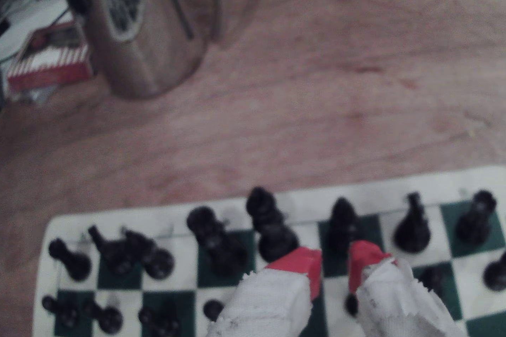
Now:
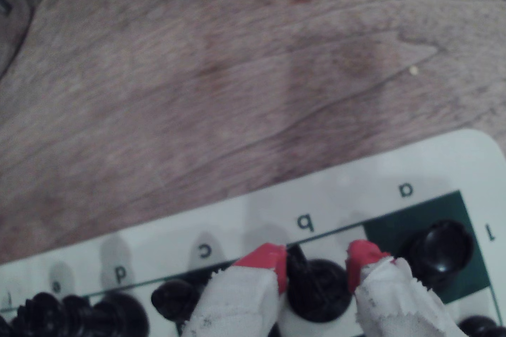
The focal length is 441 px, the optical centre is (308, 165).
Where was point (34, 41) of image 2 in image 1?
[211, 69]
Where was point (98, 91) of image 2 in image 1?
[274, 113]
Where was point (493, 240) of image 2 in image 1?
out of view
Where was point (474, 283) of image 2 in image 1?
[497, 244]
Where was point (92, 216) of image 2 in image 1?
[265, 183]
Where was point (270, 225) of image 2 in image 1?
[386, 200]
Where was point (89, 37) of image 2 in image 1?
[264, 79]
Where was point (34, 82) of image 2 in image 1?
[213, 96]
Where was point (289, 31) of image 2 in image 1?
[403, 103]
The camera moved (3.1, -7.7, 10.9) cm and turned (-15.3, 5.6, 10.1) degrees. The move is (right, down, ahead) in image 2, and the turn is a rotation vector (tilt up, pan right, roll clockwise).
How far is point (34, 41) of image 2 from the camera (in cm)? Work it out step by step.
In image 1: (211, 69)
Lens distortion: too large to triangulate
Estimated depth ≈ 20.7 cm
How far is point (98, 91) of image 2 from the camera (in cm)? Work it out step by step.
In image 1: (274, 113)
Lens distortion: too large to triangulate
Estimated depth ≈ 18.4 cm
